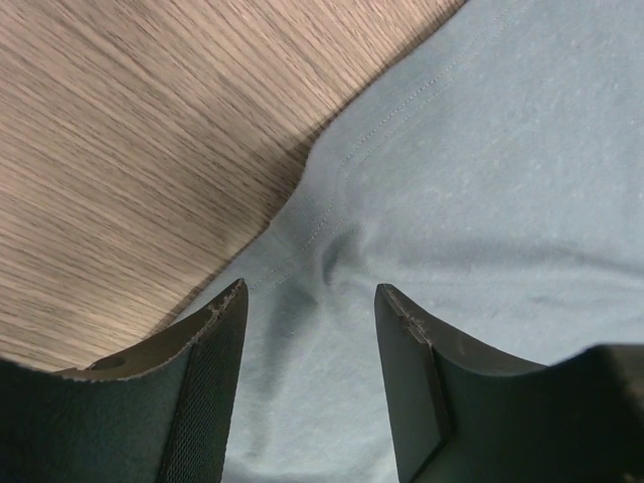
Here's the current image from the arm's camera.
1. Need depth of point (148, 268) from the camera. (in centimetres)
About 14.9 centimetres
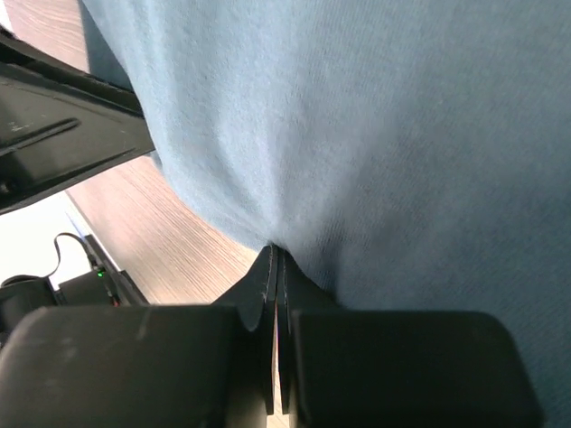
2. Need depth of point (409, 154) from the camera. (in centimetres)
About 9.2 centimetres
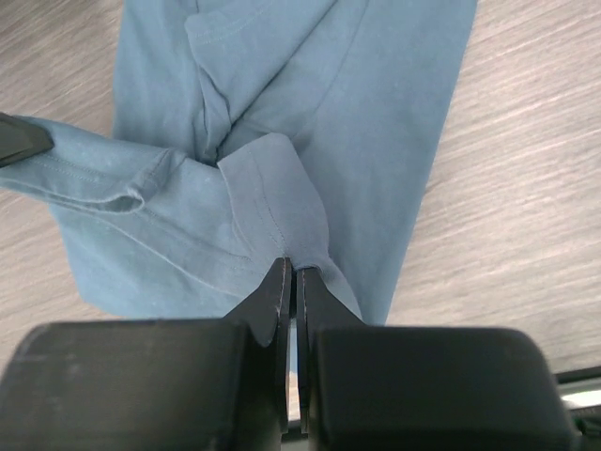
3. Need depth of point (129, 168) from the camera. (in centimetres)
About 22.6 centimetres
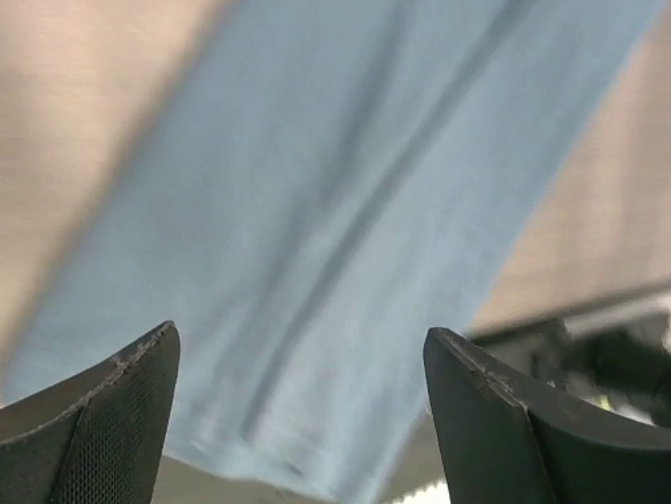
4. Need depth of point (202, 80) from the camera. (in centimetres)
About 24.6 centimetres
